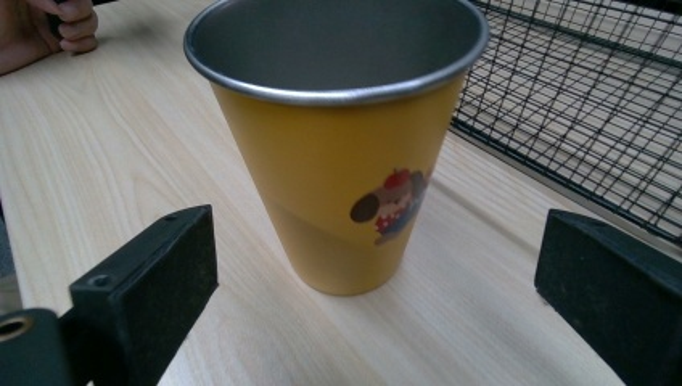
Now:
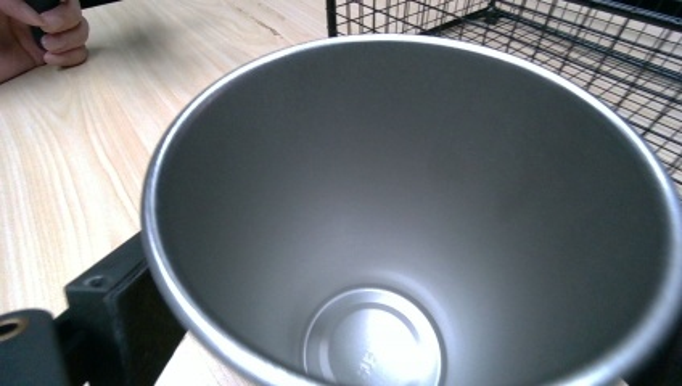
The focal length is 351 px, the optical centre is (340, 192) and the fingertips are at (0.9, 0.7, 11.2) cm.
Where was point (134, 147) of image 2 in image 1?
[145, 110]
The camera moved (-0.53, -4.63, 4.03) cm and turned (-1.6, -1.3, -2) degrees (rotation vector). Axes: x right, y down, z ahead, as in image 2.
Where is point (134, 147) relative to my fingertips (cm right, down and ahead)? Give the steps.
Same point in image 1: (145, 110)
Lens distortion: small
With the camera's turn undone = (145, 110) rotated by (1.6, 1.3, 2) degrees = (157, 94)
Disparity in y = 94 − 147 = -53 px
Pixels from centre = 94 − 192 = -98 px
Depth = (focal length × move down − pixels from centre × move ahead) ÷ disparity = (351 × (-4.63) − (-98) × 4.03) ÷ (-53) = (-1625.13 − (-394.94)) ÷ (-53) = -1230.19 ÷ (-53) = 23.2 cm
Right of the camera ≈ -13.8 cm
Down from the camera ≈ -3.1 cm
Offset = (right, down, depth) − fingertips = (-13.8, -3.1, 23.2) − (0.9, 0.7, 11.2) = (-14.7, -3.8, 12.0) cm
If I closed now, would that point be between the fingertips? no
